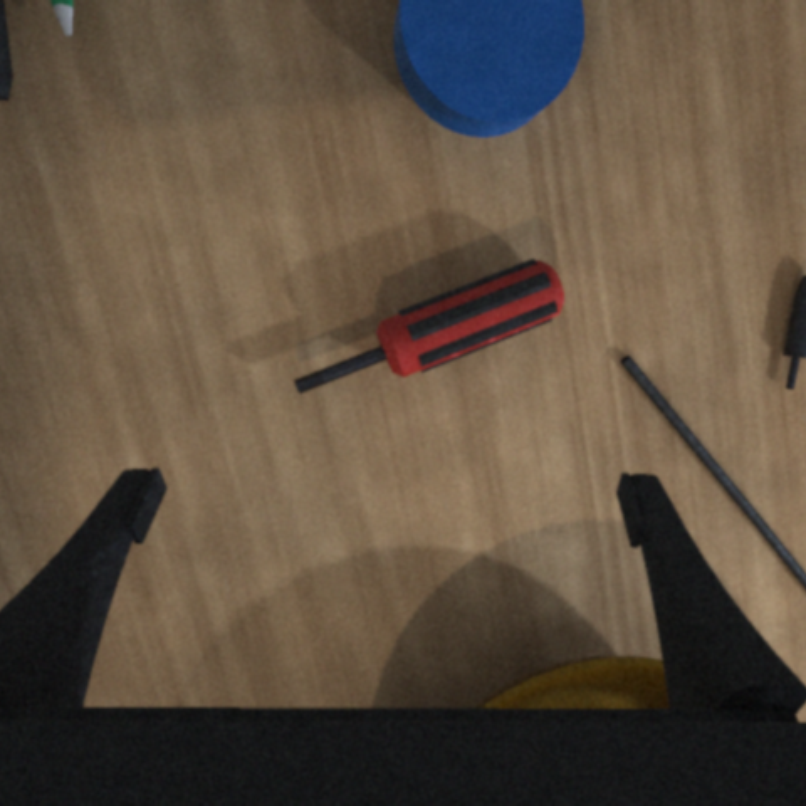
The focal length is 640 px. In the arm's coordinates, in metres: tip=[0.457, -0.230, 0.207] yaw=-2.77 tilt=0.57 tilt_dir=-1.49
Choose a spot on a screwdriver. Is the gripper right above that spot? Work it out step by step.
Screwdriver: at (457, 323)
Going straight down, the gripper lands at: (363, 399)
Offset right in the picture: about 0.032 m
Offset up in the picture: about 0.030 m
Picture right, in the arm's axes = (cos(yaw), sin(yaw)) = (cos(-2.77), sin(-2.77)) = (-0.932, -0.363)
Picture up, in the arm's axes = (-sin(yaw), cos(yaw)) = (0.363, -0.932)
Move = offset right * picture right + offset up * picture up = 0.032 * (-0.932, -0.363) + 0.030 * (0.363, -0.932) = (-0.019, -0.040) m
New position = tip + move = (0.457, -0.230) + (-0.019, -0.040) = (0.438, -0.270) m
Length of the move = sqrt((-0.019)^2 + (-0.040)^2) = 0.044 m
Lined up (within 0.02 m)? 0.044 >= 0.02, so no
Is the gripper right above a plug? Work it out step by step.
Plug: at (803, 324)
Going straight down, the gripper lands at: (363, 399)
Offset right in the picture: about 0.182 m
Offset up in the picture: about 0.029 m
Picture right, in the arm's axes = (cos(yaw), sin(yaw)) = (cos(-2.77), sin(-2.77)) = (-0.932, -0.363)
Picture up, in the arm's axes = (-sin(yaw), cos(yaw)) = (0.363, -0.932)
Move = offset right * picture right + offset up * picture up = 0.182 * (-0.932, -0.363) + 0.029 * (0.363, -0.932) = (-0.159, -0.093) m
New position = tip + move = (0.457, -0.230) + (-0.159, -0.093) = (0.298, -0.323) m
Length of the move = sqrt((-0.159)^2 + (-0.093)^2) = 0.184 m
Lined up (within 0.02 m)? 0.184 >= 0.02, so no
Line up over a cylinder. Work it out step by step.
Cylinder: at (487, 59)
Going straight down, the gripper lands at: (363, 399)
Offset right in the picture: about 0.041 m
Offset up in the picture: about 0.117 m
Picture right, in the arm's axes = (cos(yaw), sin(yaw)) = (cos(-2.77), sin(-2.77)) = (-0.932, -0.363)
Picture up, in the arm's axes = (-sin(yaw), cos(yaw)) = (0.363, -0.932)
Move = offset right * picture right + offset up * picture up = 0.041 * (-0.932, -0.363) + 0.117 * (0.363, -0.932) = (0.004, -0.124) m
New position = tip + move = (0.457, -0.230) + (0.004, -0.124) = (0.461, -0.354) m
Length of the move = sqrt(0.004^2 + (-0.124)^2) = 0.124 m
Lined up before moving (within 0.02 m)? 0.124 >= 0.02, so no
